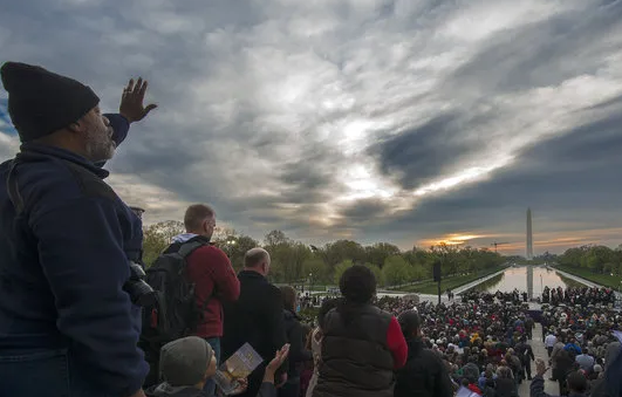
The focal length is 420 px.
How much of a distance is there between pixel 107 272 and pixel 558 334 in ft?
77.7

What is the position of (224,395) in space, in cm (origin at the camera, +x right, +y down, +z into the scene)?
(-58, 133, 282)

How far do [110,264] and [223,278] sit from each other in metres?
1.82

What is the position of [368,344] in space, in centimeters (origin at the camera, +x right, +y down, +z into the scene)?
(42, 108, 307)

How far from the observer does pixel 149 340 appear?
2.75 metres

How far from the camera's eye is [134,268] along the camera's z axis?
1790 millimetres

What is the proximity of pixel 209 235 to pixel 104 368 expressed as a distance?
2324mm

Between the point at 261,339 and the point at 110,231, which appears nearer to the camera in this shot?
the point at 110,231

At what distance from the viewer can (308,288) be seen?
78.0 meters

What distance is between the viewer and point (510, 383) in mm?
10301

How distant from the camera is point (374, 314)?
317cm

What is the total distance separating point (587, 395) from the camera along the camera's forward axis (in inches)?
183

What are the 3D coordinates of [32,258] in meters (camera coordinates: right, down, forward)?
(-1.03, 0.22, 1.57)

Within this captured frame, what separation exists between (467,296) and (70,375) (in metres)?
50.5

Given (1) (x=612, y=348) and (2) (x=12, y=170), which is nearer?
(2) (x=12, y=170)

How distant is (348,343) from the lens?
10.3 ft

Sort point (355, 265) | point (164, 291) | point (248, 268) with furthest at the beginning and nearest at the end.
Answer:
point (248, 268) > point (355, 265) > point (164, 291)

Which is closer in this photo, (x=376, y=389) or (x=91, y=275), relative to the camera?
(x=91, y=275)

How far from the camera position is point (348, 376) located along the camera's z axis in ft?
10.1

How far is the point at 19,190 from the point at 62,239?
1.07 ft

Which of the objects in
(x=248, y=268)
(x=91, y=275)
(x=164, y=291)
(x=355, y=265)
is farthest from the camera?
(x=248, y=268)

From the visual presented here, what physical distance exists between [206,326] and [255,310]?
0.53 meters

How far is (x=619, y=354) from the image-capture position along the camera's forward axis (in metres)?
2.85
